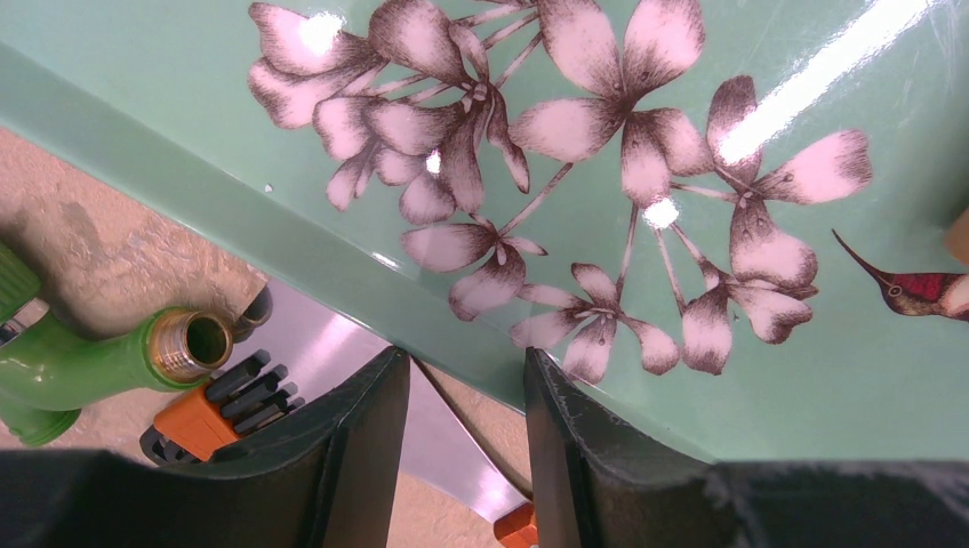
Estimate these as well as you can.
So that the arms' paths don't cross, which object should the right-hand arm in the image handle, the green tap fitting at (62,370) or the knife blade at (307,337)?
the knife blade
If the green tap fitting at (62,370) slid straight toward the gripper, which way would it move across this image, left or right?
right
